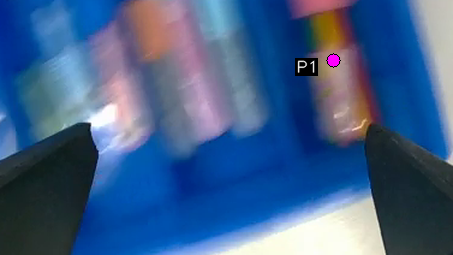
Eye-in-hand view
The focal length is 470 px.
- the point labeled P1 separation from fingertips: 0.181 m
